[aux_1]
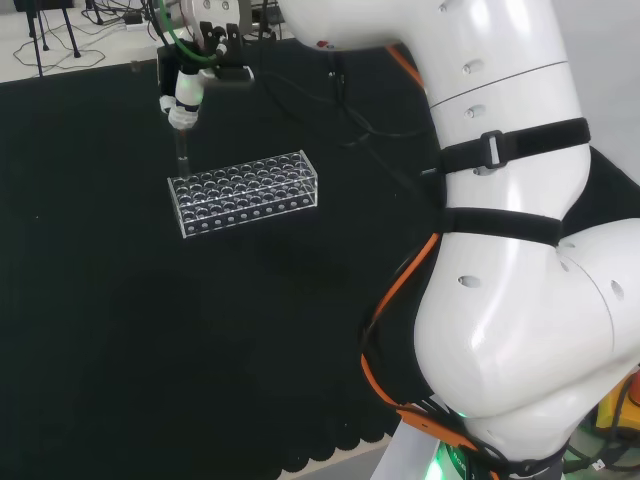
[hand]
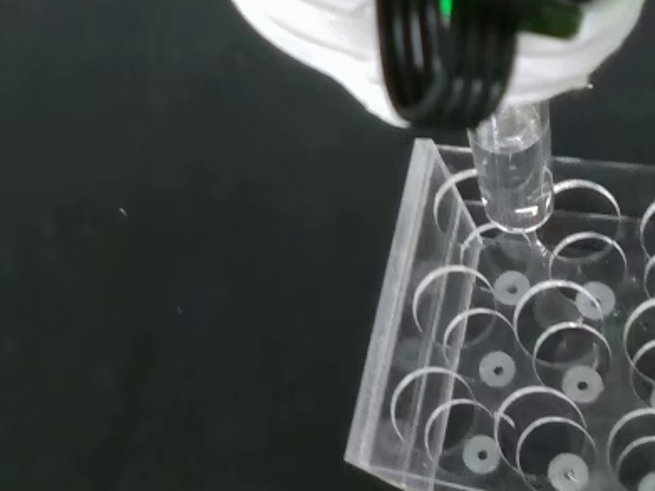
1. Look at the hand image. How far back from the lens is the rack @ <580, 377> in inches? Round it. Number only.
11
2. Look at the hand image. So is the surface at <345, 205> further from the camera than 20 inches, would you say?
No
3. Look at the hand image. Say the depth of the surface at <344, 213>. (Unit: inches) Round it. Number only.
13
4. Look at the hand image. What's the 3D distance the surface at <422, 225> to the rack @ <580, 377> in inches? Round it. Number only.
3
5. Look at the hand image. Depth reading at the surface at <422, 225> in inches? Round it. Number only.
10
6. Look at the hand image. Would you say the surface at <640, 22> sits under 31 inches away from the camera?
Yes
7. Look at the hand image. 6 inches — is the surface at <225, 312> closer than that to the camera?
No
